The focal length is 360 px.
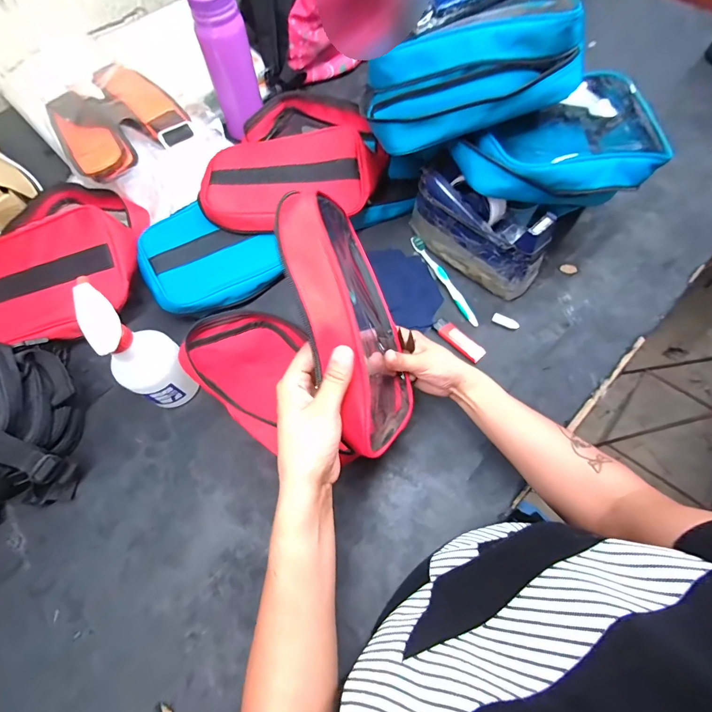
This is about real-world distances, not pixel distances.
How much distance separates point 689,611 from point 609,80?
25.28 inches

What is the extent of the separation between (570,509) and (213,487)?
1.331 ft

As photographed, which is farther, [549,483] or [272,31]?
[272,31]

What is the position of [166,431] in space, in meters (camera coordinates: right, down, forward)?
(-0.265, 0.106, 0.491)

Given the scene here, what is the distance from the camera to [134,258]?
1.730ft

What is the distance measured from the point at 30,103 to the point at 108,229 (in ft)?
1.61

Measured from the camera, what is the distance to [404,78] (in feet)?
1.58

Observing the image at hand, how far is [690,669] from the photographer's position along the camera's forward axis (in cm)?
15.7

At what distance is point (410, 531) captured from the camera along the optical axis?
0.43m

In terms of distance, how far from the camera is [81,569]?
1.359 ft

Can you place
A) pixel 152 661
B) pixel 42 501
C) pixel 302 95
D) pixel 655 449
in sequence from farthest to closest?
pixel 655 449 > pixel 302 95 > pixel 42 501 > pixel 152 661

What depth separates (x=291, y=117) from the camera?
0.70m

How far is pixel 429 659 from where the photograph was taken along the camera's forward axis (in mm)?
220

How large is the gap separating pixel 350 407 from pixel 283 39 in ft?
2.43

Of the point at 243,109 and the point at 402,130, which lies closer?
the point at 402,130

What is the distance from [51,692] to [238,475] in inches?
11.33

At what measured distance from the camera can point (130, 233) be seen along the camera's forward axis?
21.01 inches

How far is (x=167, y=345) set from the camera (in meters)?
0.45

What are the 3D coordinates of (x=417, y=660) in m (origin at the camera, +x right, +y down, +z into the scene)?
(0.038, 0.189, 0.221)

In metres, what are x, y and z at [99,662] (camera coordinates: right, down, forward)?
(-0.284, 0.340, 0.377)

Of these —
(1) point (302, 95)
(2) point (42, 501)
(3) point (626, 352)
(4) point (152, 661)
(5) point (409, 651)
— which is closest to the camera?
(5) point (409, 651)

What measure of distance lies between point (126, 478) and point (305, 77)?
799 millimetres

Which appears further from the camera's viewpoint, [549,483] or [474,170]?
[474,170]
